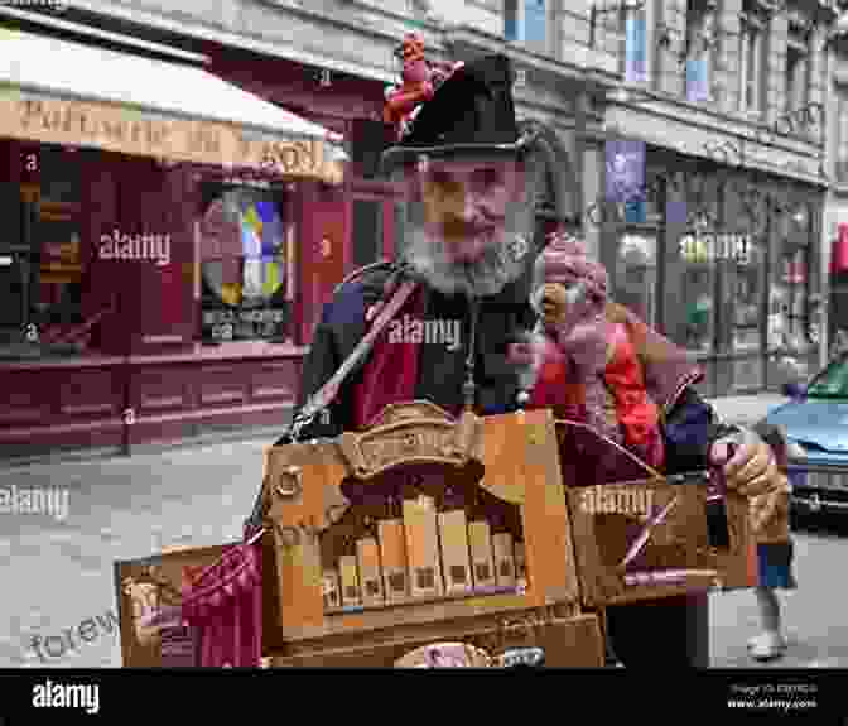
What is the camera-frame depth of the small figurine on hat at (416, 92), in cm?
180.9
